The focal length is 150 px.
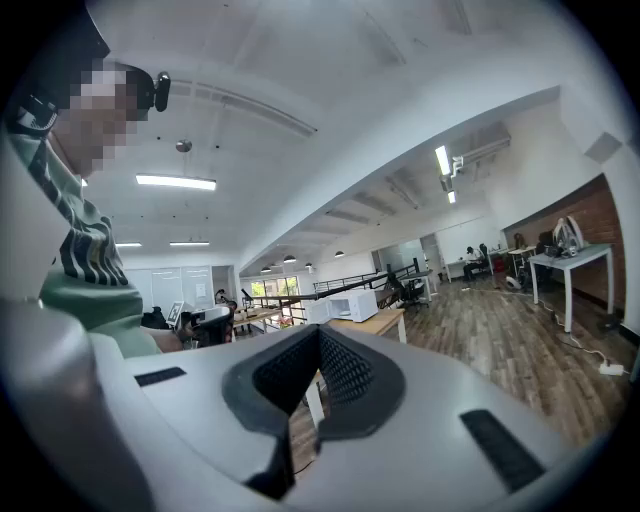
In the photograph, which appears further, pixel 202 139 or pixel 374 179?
pixel 202 139

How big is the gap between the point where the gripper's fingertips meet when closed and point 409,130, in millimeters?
1717

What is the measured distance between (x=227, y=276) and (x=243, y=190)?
12.315 feet

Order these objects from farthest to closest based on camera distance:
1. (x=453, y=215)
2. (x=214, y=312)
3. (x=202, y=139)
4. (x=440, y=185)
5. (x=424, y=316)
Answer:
(x=453, y=215) → (x=440, y=185) → (x=424, y=316) → (x=202, y=139) → (x=214, y=312)

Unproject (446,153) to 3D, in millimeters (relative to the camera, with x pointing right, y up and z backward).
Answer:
(2233, 1778, -1918)

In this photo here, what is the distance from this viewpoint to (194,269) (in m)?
4.551

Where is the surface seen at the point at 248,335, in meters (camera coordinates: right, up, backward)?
(-1.973, -2.243, -3.585)

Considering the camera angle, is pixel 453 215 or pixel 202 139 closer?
pixel 202 139

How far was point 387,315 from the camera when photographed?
4.305ft

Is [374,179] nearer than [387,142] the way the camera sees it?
No

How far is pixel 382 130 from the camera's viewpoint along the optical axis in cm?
123.7

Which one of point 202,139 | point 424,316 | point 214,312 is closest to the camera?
point 214,312

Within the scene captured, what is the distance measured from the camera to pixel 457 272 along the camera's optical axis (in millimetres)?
4592

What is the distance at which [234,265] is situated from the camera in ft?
18.210

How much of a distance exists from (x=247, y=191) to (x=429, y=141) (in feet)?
12.684

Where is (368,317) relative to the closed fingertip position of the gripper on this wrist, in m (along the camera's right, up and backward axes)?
(0.456, -0.553, -1.218)

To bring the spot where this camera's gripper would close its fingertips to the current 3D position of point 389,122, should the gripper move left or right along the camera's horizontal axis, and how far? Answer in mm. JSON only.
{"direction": "right", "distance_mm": 703}

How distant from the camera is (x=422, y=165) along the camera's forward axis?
10.234 feet

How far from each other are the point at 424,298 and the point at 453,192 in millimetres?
3310

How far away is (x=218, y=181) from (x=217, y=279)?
3966mm

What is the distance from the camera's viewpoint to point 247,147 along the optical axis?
2.222 m

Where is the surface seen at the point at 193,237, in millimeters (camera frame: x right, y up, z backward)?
(-4721, 588, -4600)

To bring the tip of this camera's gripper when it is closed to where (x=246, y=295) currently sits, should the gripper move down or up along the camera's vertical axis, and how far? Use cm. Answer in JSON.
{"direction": "down", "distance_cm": 69.4}

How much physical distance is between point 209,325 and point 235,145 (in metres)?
3.018

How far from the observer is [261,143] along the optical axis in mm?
2230

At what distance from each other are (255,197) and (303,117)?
8.766 feet

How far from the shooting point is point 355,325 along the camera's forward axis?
1.261 metres
